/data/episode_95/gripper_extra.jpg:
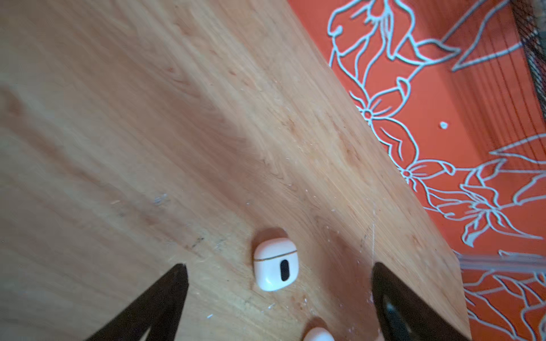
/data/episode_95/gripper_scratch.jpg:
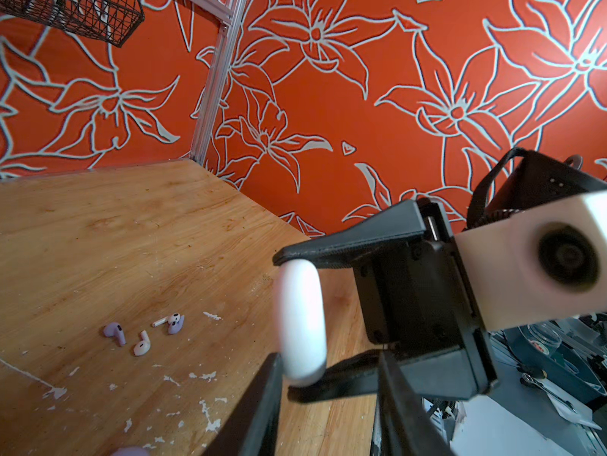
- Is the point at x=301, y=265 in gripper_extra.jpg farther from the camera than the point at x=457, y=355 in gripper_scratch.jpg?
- Yes.
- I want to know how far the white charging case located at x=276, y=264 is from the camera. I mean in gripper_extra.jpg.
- Roughly 19.7 centimeters.
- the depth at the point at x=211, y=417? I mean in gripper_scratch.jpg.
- Roughly 32.2 centimeters.
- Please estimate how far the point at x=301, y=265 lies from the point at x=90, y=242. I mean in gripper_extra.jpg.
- Roughly 21.0 centimeters.
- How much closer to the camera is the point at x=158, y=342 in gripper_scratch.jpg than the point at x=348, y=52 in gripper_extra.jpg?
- 8.6 centimeters.
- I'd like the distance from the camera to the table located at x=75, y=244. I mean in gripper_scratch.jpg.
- Roughly 43.6 centimeters.
